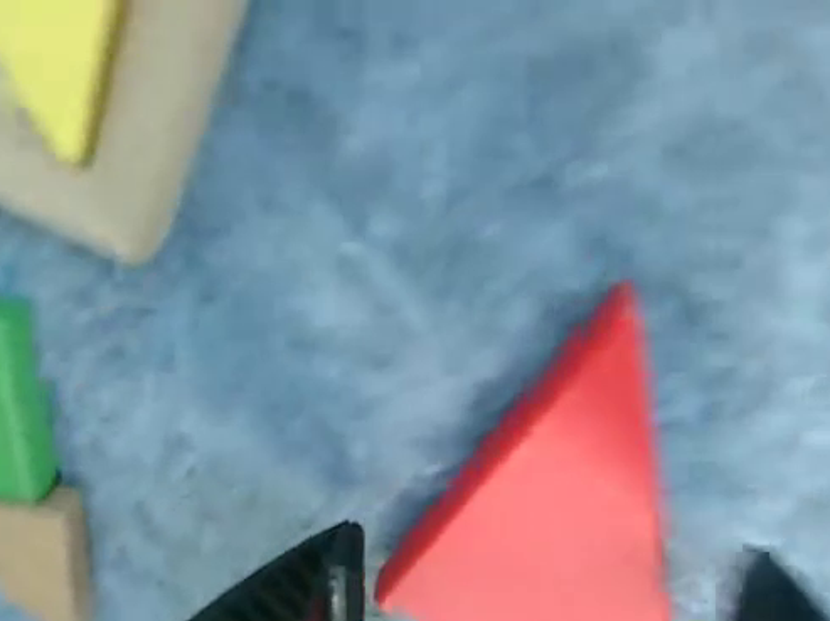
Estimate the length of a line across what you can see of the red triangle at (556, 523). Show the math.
Real size ≈ 4.0 cm
Edges: (407, 537), (659, 514)
Size in the image = sqrt((659 - 407)^2 + (537 - 514)^2) = 253 px
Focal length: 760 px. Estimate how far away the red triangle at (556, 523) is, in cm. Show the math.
Distance = focal length * real size / size in the image = 760 * 4.0 / 253 = 12.0 cm
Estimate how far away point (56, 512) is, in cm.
12.6
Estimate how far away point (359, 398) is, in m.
0.118
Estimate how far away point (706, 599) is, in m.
0.134
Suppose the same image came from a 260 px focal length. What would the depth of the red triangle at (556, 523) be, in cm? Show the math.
Distance = focal length * real size / size in the image = 260 * 4.0 / 253 = 4.1 cm
